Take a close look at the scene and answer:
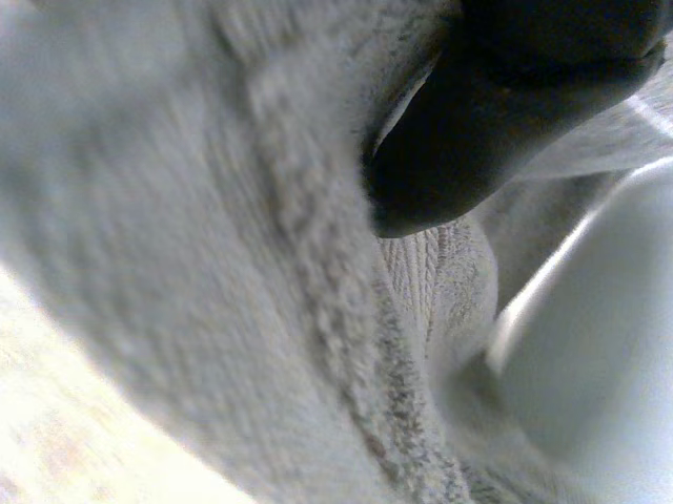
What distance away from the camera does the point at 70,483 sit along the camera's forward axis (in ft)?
1.46

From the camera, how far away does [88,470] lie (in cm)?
45.3

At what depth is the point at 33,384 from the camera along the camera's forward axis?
0.45 m

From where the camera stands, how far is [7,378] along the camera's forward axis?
1.466 feet

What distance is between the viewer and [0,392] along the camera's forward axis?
0.44 meters

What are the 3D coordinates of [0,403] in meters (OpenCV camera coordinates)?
(-0.362, 0.159, 0.439)

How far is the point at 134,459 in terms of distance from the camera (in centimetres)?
47.0

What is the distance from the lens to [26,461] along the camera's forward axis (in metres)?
0.43

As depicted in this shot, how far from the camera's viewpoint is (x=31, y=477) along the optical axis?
0.43m

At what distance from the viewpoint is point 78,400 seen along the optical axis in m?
0.47
